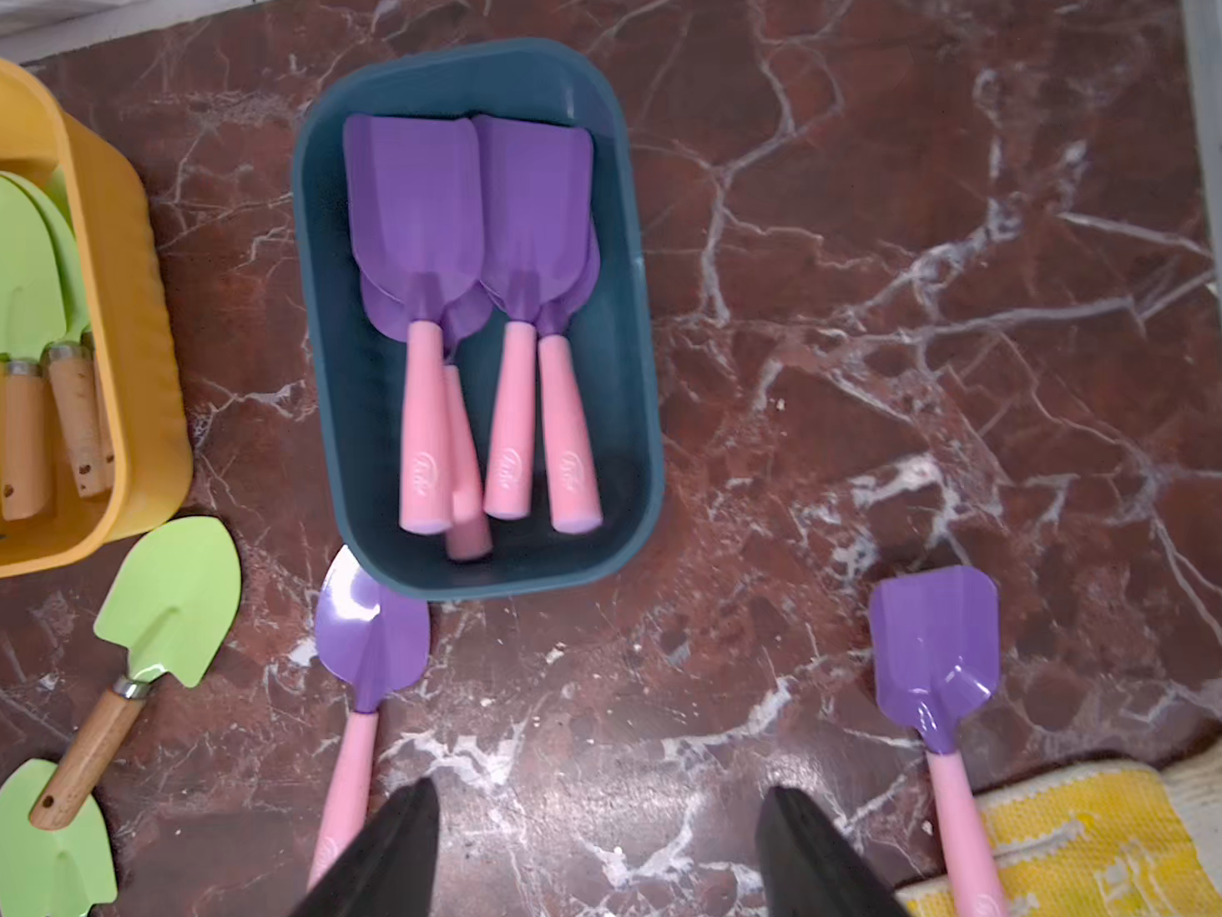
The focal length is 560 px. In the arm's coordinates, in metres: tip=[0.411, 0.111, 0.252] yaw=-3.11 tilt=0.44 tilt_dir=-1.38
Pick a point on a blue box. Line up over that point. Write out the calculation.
Blue box: pixel (527, 79)
Where the gripper would land: (629, 565)
Offset right in the picture ≈ -0.054 m
Offset up in the picture ≈ 0.237 m
Picture right, in the arm's axes = (cos(yaw), sin(yaw)) = (cos(-3.11), sin(-3.11)) = (-1.000, -0.032)
Picture up, in the arm's axes = (-sin(yaw), cos(yaw)) = (0.032, -1.000)
Move = offset right × picture right + offset up × picture up = -0.054 × (-1.000, -0.032) + 0.237 × (0.032, -1.000) = (0.062, -0.235) m
Goal = tip + move = (0.411, 0.111) + (0.062, -0.235) = (0.473, -0.124) m
Length of the move = √(0.062² + (-0.235)²) = 0.243 m
Already lined up (within 0.02 m)? 0.243 ≥ 0.02, so no
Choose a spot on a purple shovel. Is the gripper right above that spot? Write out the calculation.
Purple shovel: pixel (933, 612)
Where the gripper would land: (629, 565)
Offset right in the picture ≈ 0.172 m
Offset up in the picture ≈ -0.018 m
Picture right, in the arm's axes = (cos(yaw), sin(yaw)) = (cos(-3.11), sin(-3.11)) = (-1.000, -0.032)
Picture up, in the arm's axes = (-sin(yaw), cos(yaw)) = (0.032, -1.000)
Move = offset right × picture right + offset up × picture up = 0.172 × (-1.000, -0.032) + (-0.018) × (0.032, -1.000) = (-0.173, 0.012) m
Goal = tip + move = (0.411, 0.111) + (-0.173, 0.012) = (0.238, 0.123) m
Length of the move = √((-0.173)² + 0.012²) = 0.173 m
Lined up (within 0.02 m)? 0.173 ≥ 0.02, so no
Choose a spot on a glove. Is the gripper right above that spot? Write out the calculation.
Glove: pixel (1128, 852)
Where the gripper would land: (629, 565)
Offset right in the picture ≈ 0.286 m
Offset up in the picture ≈ -0.146 m
Picture right, in the arm's axes = (cos(yaw), sin(yaw)) = (cos(-3.11), sin(-3.11)) = (-1.000, -0.032)
Picture up, in the arm's axes = (-sin(yaw), cos(yaw)) = (0.032, -1.000)
Move = offset right × picture right + offset up × picture up = 0.286 × (-1.000, -0.032) + (-0.146) × (0.032, -1.000) = (-0.291, 0.137) m
Goal = tip + move = (0.411, 0.111) + (-0.291, 0.137) = (0.120, 0.248) m
Length of the move = √((-0.291)² + 0.137²) = 0.322 m
Lined up (within 0.02 m)? 0.322 ≥ 0.02, so no
